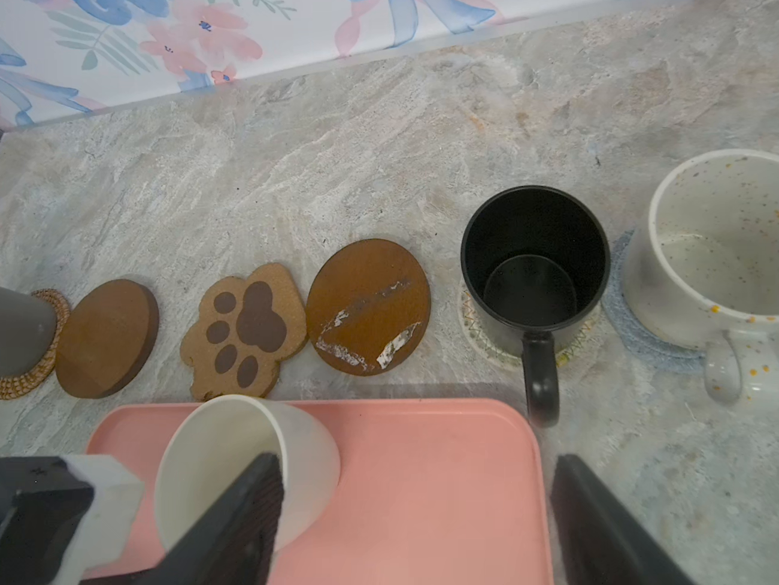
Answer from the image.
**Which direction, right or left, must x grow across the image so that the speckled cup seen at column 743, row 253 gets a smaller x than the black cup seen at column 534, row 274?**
Left.

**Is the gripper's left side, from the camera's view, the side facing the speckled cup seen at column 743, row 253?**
No.

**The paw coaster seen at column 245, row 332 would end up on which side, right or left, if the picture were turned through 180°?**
Right.

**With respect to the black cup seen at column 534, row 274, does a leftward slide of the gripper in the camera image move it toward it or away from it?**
Away from it.

